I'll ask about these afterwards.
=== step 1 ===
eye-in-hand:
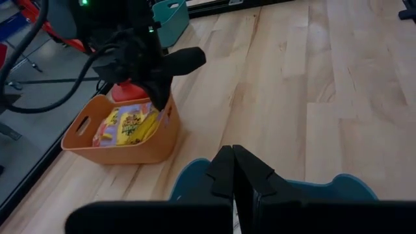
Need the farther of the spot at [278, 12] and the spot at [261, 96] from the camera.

spot at [278, 12]

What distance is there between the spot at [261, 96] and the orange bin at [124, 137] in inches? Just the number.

10.9

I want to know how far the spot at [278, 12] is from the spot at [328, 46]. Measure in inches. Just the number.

9.0

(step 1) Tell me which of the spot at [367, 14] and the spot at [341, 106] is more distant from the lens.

spot at [367, 14]

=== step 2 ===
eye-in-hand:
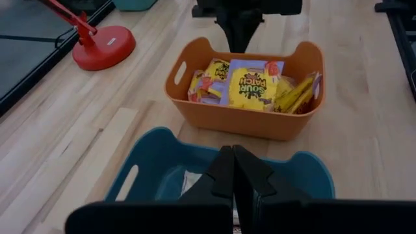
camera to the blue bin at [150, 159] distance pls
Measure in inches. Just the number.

10.2

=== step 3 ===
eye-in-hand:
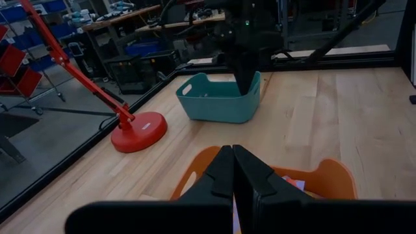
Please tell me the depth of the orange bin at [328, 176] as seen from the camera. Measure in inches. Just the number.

10.6

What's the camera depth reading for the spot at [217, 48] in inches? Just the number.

16.0

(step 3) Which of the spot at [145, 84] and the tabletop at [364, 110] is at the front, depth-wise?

tabletop at [364, 110]

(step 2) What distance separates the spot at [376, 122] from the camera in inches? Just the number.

11.8

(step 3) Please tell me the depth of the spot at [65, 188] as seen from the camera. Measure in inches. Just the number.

17.8

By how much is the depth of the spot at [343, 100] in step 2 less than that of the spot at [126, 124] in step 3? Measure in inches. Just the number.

7.9

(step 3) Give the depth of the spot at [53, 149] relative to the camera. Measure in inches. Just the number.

90.8

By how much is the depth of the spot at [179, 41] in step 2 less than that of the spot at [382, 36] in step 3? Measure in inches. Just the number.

86.0

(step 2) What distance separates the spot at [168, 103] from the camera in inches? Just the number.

15.0

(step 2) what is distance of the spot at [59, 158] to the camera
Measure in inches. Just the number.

13.6

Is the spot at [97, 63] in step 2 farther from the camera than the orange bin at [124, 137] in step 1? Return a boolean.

True

